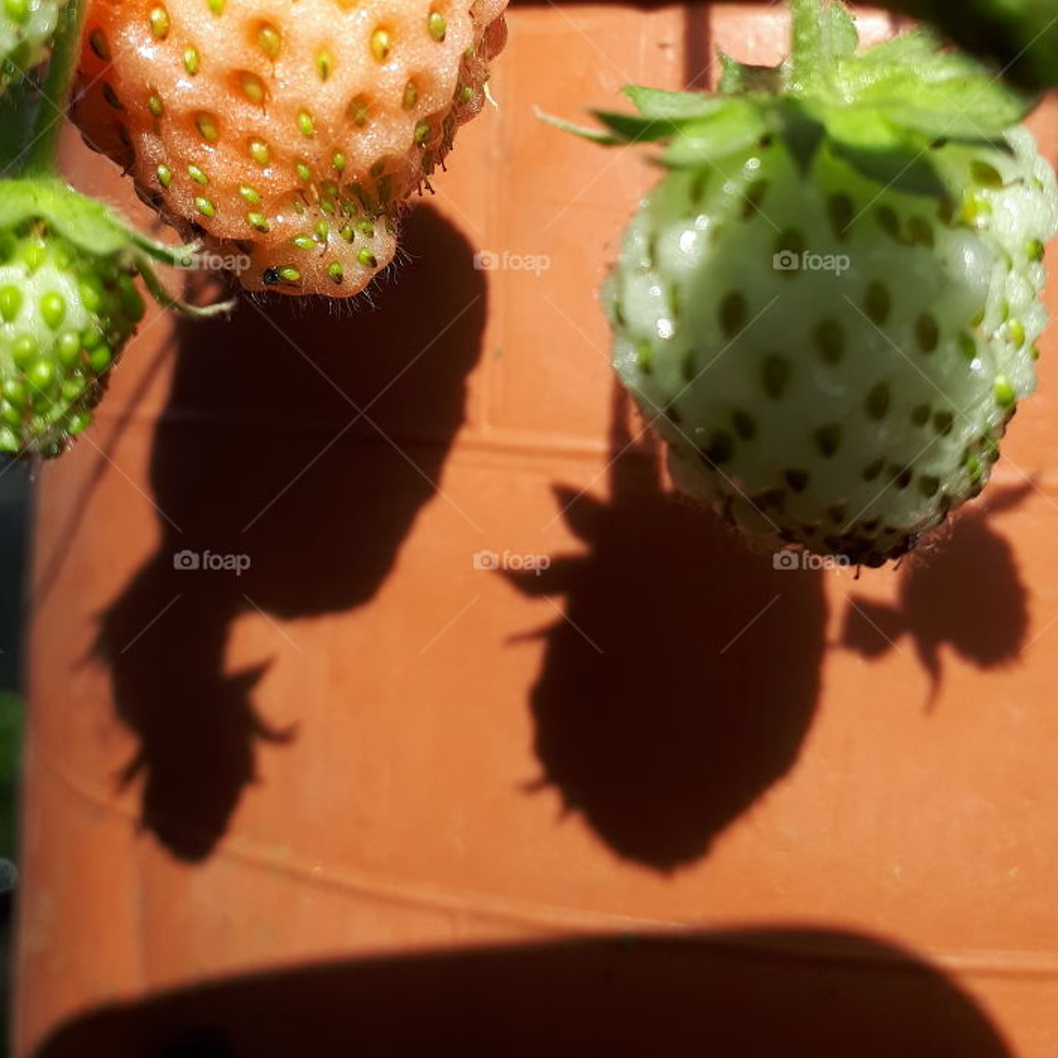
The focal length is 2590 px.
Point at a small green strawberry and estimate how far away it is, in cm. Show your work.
Position in the image: (833, 294)
Opposite edges: (799, 543), (872, 48)
Span in the image = √((872 − 799)² + (543 − 48)²) = 500 px
Physical span ≈ 2.8 cm
Depth = focal length × physical span / span in the image = 2590 × 2.8 / 500 = 14.5 cm
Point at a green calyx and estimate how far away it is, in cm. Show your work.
Position in the image: (839, 110)
Opposite edges: (576, 128), (1028, 105)
Span in the image = √((1028 − 576)² + (128 − 105)²) = 453 px
Physical span ≈ 2.5 cm
Depth = focal length × physical span / span in the image = 2590 × 2.5 / 453 = 14.3 cm
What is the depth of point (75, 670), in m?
0.206
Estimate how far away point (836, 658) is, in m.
0.174
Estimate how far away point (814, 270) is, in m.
0.142
